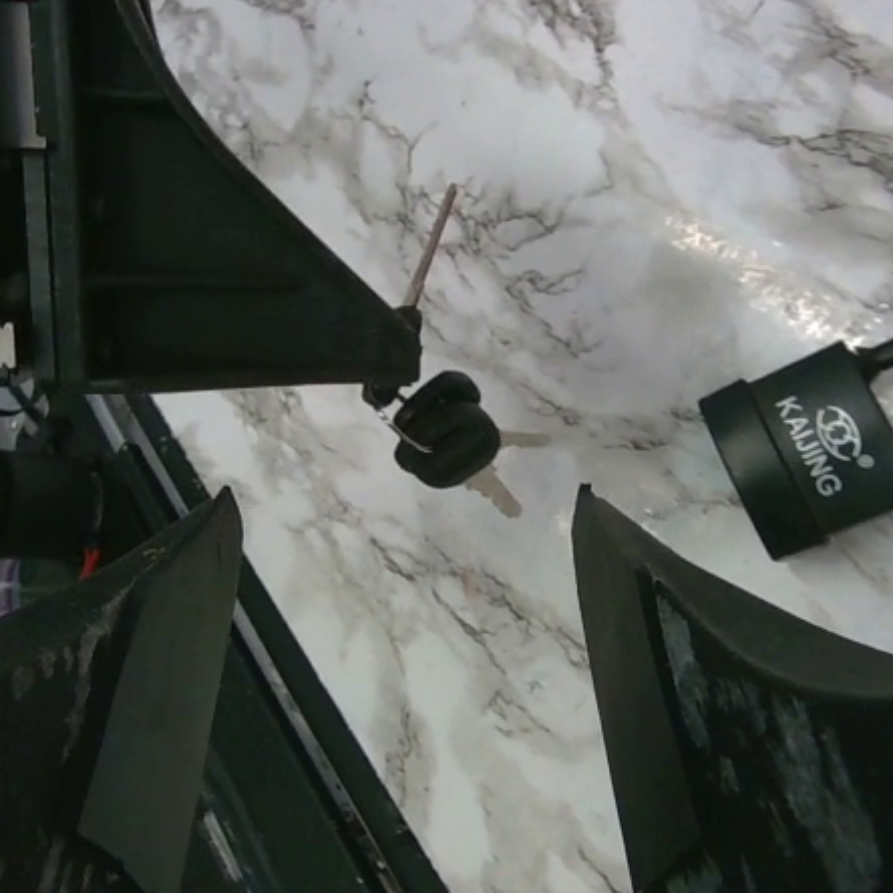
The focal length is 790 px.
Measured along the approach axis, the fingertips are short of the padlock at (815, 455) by 6 centimetres.
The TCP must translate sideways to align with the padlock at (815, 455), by 12 centimetres to the right.
